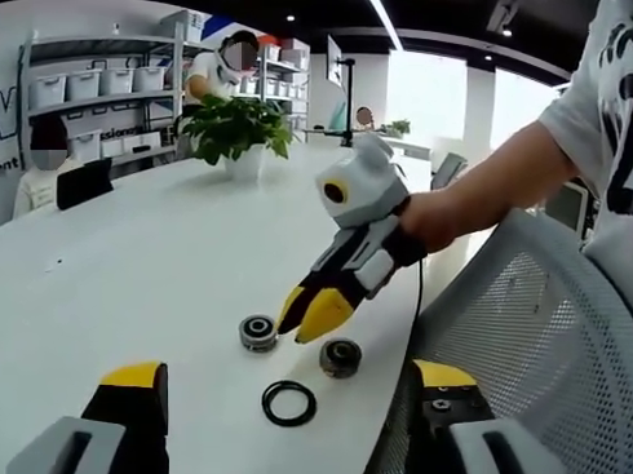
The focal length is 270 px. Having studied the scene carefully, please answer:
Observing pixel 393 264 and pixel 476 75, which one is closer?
pixel 393 264

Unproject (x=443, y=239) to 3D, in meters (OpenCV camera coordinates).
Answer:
(0.130, 0.002, 0.257)

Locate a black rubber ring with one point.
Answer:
[287,403]

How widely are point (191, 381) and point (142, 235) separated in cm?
38.8

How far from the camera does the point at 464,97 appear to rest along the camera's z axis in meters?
4.223

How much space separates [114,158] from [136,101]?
2.190 feet

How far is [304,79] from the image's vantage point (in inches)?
173.60

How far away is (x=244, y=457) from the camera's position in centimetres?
15.9

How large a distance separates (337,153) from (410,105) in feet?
13.806

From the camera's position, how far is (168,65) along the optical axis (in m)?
2.225

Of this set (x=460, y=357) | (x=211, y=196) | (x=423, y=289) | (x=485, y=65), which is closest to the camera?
(x=460, y=357)

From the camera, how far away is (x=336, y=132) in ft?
6.793

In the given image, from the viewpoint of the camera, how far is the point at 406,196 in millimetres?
247

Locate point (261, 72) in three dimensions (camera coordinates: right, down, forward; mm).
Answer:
(-713, -2239, 3184)

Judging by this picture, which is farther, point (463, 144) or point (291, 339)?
point (463, 144)

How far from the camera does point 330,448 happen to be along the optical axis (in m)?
0.175

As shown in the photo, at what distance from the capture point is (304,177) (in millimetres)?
968

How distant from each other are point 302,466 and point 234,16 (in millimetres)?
4636
